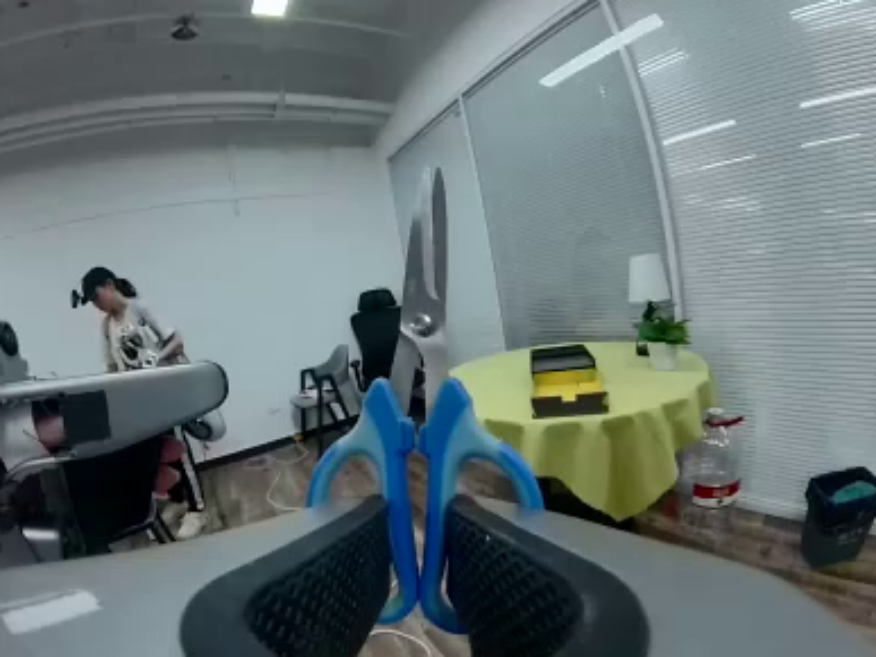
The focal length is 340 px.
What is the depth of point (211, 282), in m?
2.502
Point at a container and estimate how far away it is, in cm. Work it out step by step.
Position in the image: (567, 379)
Edges: (534, 382), (602, 379)
Size in the image = sqrt((602 - 534)^2 + (382 - 379)^2) = 68 px
Real size ≈ 21.5 cm
Distance from the camera = focal length * real size / size in the image = 340 * 21.5 / 68 = 107.5 cm
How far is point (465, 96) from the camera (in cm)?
206.8
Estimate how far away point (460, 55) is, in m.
2.001
